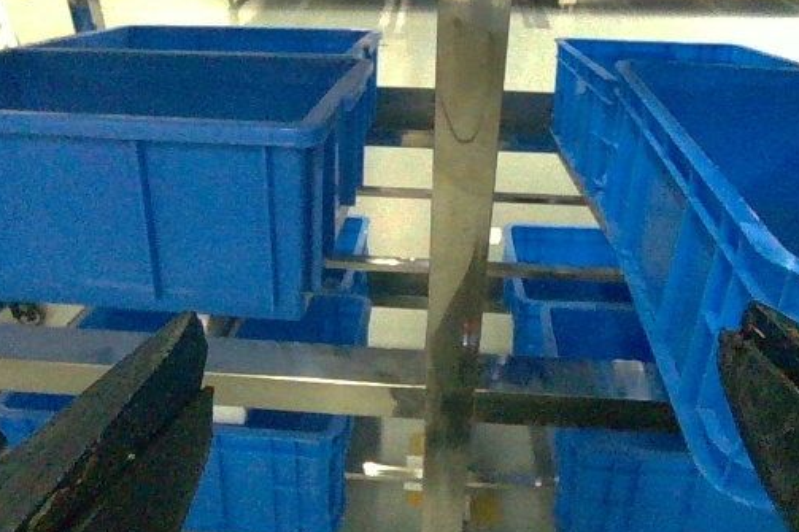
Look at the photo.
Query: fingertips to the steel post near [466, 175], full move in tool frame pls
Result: 0.9 inches right, then 4.9 inches down, then 10.1 inches forward
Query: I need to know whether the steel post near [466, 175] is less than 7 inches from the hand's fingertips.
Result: No
